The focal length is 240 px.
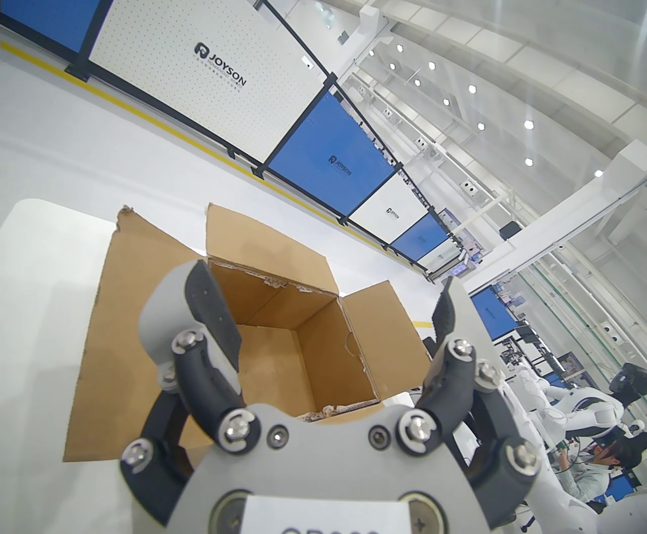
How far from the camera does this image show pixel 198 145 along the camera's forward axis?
2016 mm

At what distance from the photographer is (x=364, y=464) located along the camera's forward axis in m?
0.053

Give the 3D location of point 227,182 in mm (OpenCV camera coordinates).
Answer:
(-850, -714, 1995)

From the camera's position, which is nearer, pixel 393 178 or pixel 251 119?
pixel 251 119

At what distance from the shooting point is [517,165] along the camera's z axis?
5.308 m

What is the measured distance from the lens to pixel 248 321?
1.688 ft

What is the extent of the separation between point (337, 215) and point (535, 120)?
437.5 cm

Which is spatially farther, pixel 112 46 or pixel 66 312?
pixel 112 46

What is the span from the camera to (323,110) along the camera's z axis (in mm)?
2222

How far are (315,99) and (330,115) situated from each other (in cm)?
21.8

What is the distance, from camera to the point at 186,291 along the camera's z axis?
0.087m

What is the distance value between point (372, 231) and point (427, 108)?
178.83 inches

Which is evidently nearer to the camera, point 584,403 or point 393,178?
point 584,403

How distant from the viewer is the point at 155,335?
0.080 metres

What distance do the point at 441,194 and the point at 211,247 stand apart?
6699 millimetres

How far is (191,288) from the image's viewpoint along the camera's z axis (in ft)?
0.301

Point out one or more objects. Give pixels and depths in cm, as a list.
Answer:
- blue wall panel [339, 167]: 276.9 cm
- white wall panel [219, 64]: 169.9 cm

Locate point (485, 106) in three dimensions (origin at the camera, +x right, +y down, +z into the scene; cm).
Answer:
(338.7, -348.9, 498.4)
